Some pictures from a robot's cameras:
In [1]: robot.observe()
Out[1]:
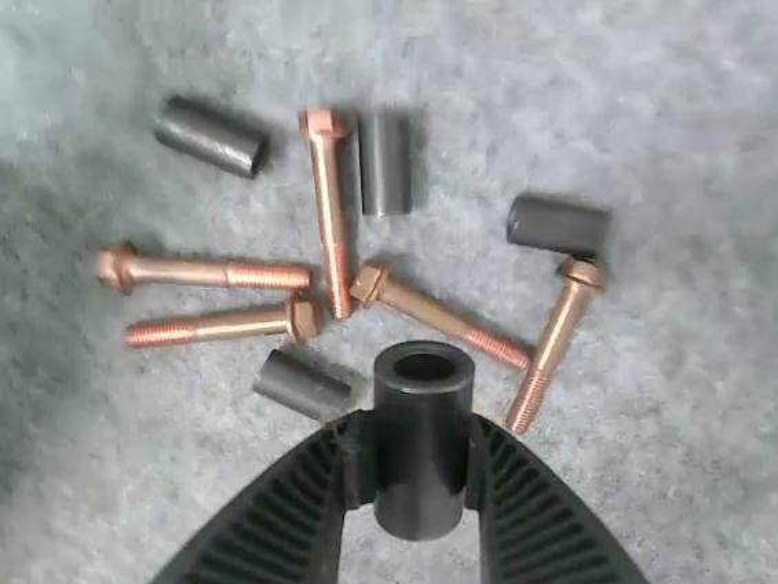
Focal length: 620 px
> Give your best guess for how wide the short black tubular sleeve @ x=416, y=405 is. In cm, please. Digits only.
1.8
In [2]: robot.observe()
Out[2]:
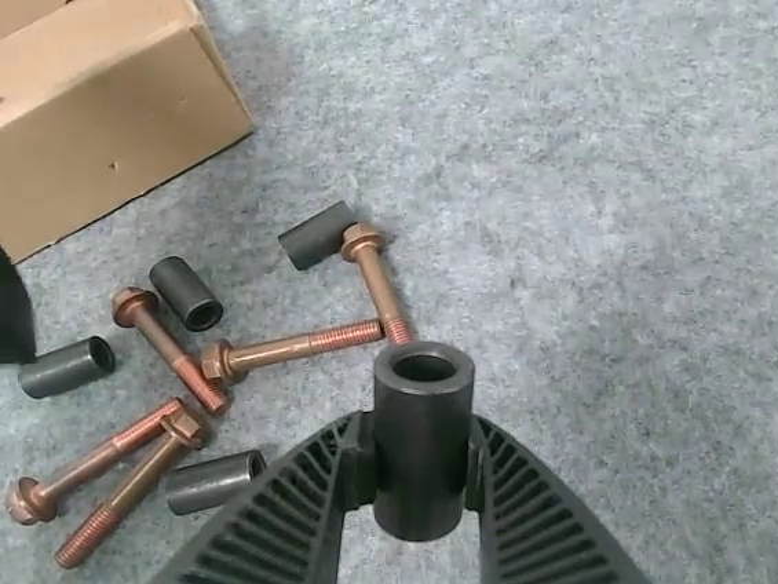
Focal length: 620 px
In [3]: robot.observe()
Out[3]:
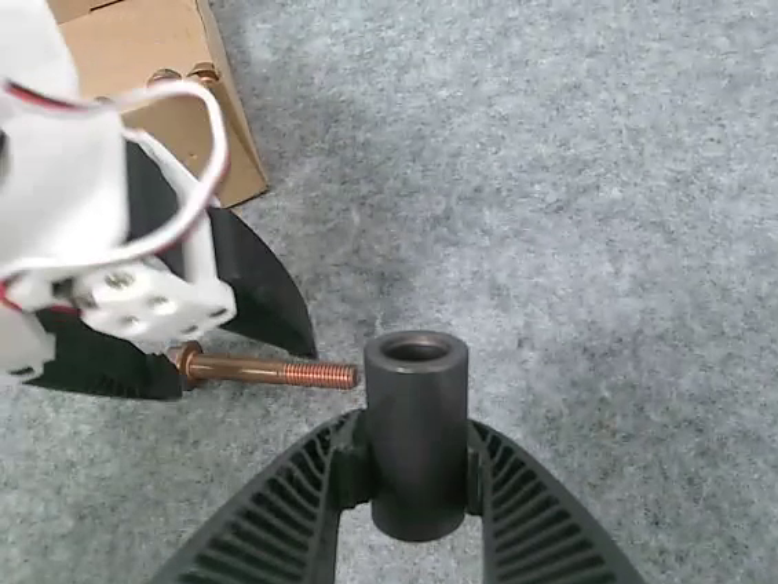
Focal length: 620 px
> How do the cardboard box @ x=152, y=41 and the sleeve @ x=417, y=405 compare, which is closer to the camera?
sleeve
